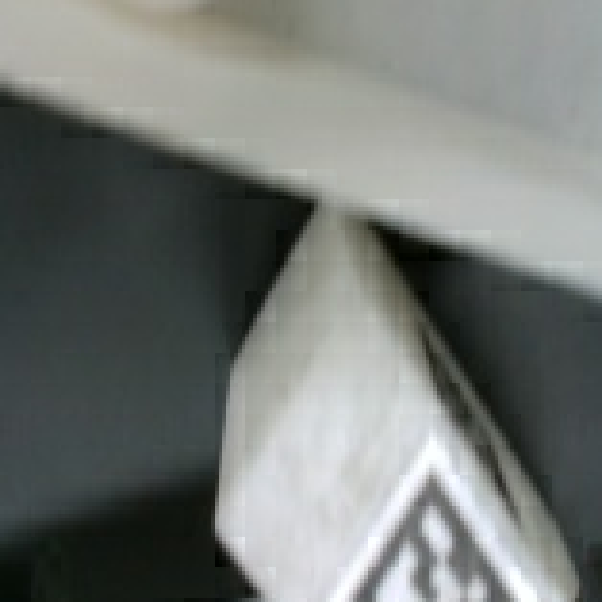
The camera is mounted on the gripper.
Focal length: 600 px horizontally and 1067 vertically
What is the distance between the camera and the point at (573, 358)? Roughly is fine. 5 in
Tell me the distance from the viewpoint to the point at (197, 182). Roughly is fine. 4 in
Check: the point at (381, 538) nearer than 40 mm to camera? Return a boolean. false
